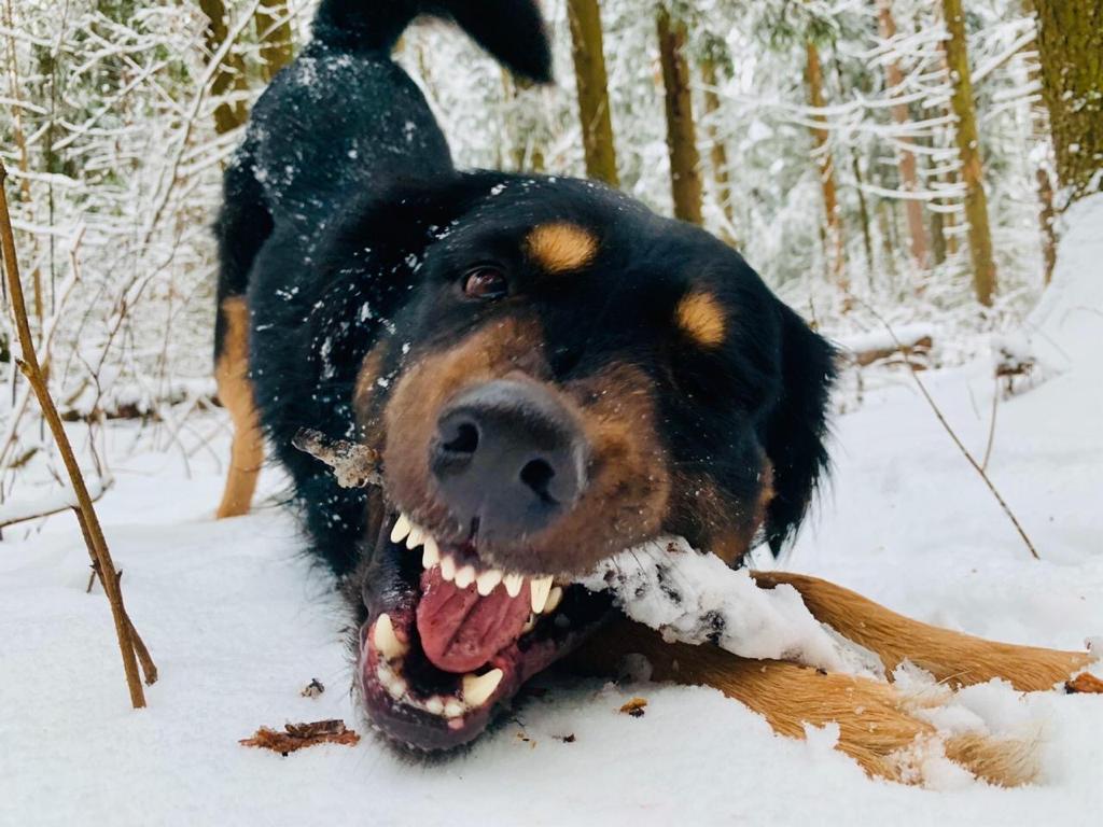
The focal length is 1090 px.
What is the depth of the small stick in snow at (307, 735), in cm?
33.9
